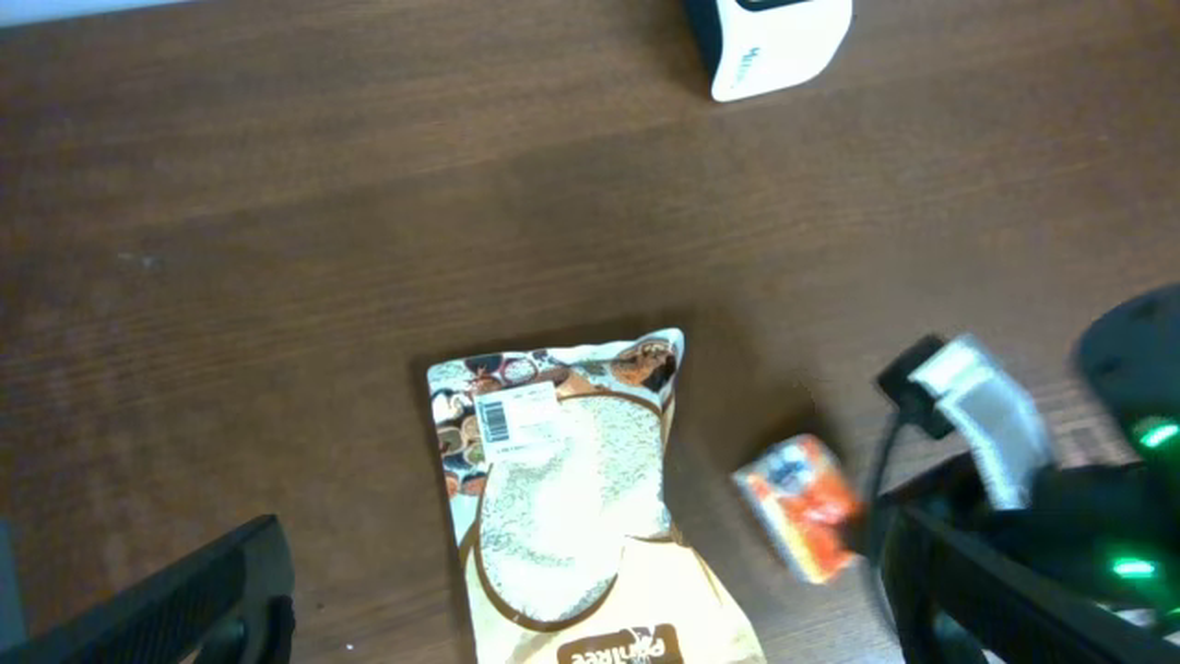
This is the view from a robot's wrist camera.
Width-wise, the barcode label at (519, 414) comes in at 1.9 in.
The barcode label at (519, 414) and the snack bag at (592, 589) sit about 4.3 in from each other.
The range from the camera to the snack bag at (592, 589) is 13.4 in.
